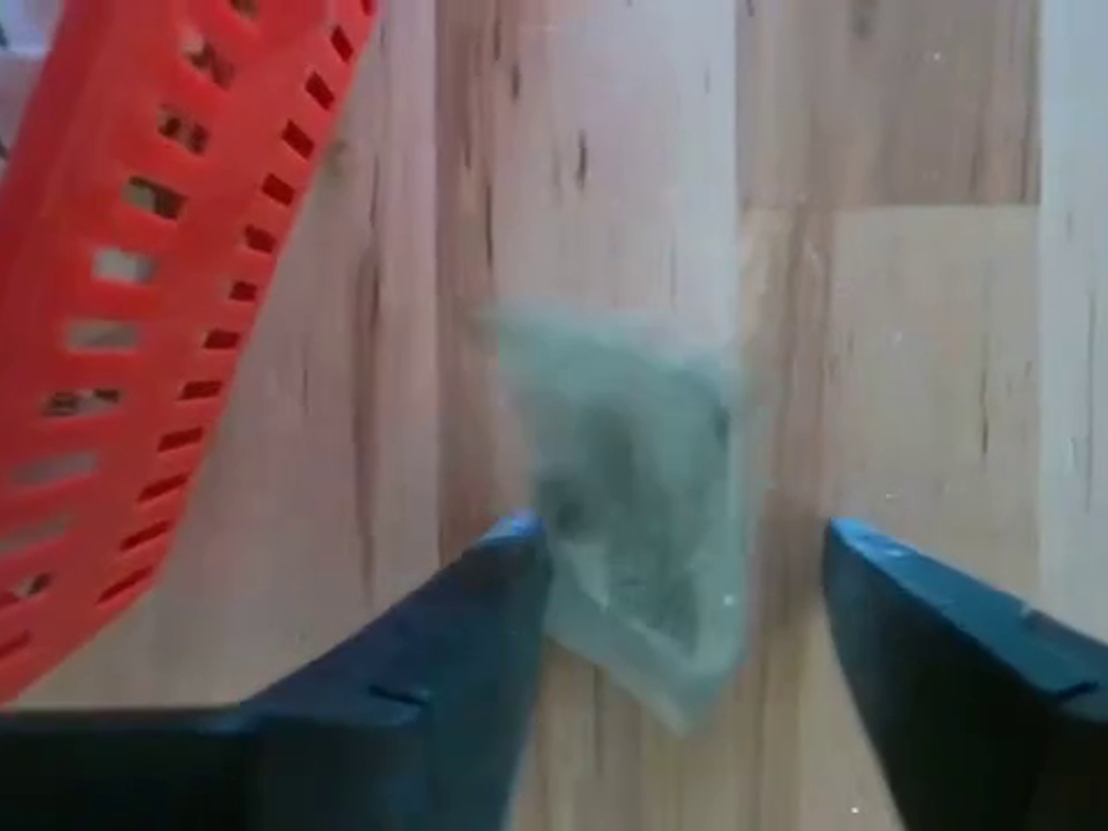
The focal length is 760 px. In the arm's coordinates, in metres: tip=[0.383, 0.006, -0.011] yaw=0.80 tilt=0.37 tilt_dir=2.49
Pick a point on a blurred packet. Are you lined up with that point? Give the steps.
Blurred packet: pixel (633, 520)
Going straight down, the gripper lands at: (691, 546)
Offset right in the picture ≈ -0.008 m
Offset up in the picture ≈ 0.003 m
Picture right, in the arm's axes = (cos(yaw), sin(yaw)) = (cos(0.80), sin(0.80)) = (0.697, 0.717)
Picture up, in the arm's axes = (-sin(yaw), cos(yaw)) = (-0.717, 0.697)
Move = offset right * picture right + offset up * picture up = -0.008 * (0.697, 0.717) + 0.003 * (-0.717, 0.697) = (-0.008, -0.004) m
Target = tip + move = (0.383, 0.006) + (-0.008, -0.004) = (0.375, 0.002) m
Length of the move = sqrt((-0.008)^2 + (-0.004)^2) = 0.009 m
Lined up (within 0.02 m)? 0.009 < 0.02, so yes
